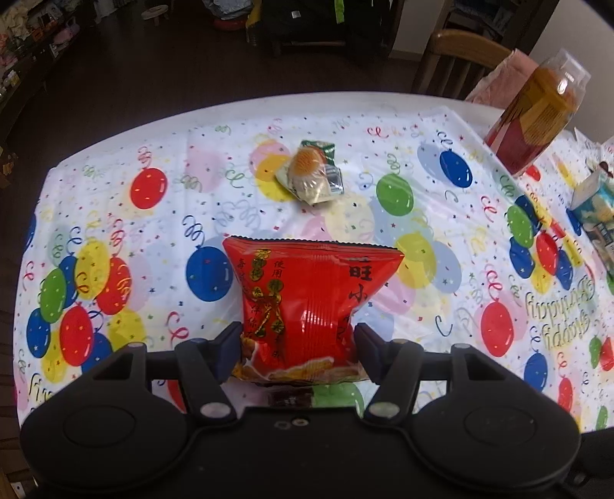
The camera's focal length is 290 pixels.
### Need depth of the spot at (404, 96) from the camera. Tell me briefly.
About 31.4 centimetres from the camera.

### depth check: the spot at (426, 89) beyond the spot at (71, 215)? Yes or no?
Yes.

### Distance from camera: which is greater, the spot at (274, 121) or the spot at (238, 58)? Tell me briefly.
It would be the spot at (238, 58).

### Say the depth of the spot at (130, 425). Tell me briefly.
It's roughly 4.8 centimetres from the lens.

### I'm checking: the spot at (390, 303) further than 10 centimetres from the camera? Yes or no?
Yes.

